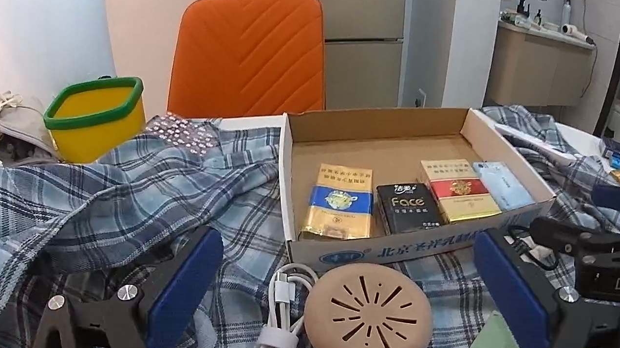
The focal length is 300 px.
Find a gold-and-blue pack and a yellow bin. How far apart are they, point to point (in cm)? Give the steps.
Gold-and-blue pack: pixel (340, 200), depth ≈ 24.6 cm
Yellow bin: pixel (91, 117), depth ≈ 23.6 cm
Difference across the image ≈ 28.1 cm
Depth difference = 24.6 − 23.6 = 1.0 cm
Total distance = √(difference across the image² + depth difference²) = √(28.1² + 1.0²) = 28.1 cm
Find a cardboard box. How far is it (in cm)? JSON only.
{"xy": [389, 141], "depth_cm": 36.2}
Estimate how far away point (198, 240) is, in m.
0.092
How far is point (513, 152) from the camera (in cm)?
28.7
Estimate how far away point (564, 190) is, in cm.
28.1
